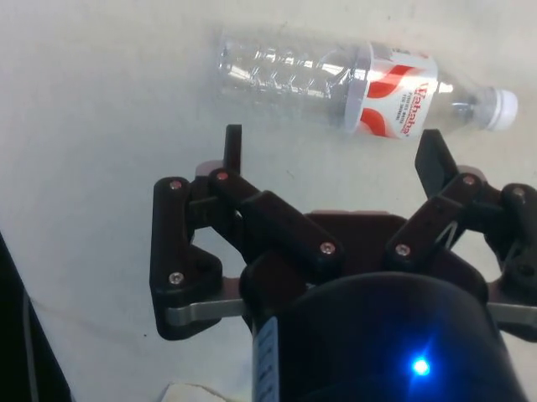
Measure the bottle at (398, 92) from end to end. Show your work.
Physical size ≈ 22.3 cm
Edge pixels: (219, 71), (517, 106)
Size in pixels = √((517 − 219)² + (106 − 71)²) = 300 px
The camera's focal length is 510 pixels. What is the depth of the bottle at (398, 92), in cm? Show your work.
Distance = focal length × physical size ÷ size in pixels = 510 × 22.3 ÷ 300 = 37.9 cm
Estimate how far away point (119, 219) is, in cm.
50.9
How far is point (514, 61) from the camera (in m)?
0.408
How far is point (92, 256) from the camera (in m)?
0.537
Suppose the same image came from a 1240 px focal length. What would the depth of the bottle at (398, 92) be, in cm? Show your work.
Distance = focal length × physical size ÷ size in pixels = 1240 × 22.3 ÷ 300 = 92.2 cm
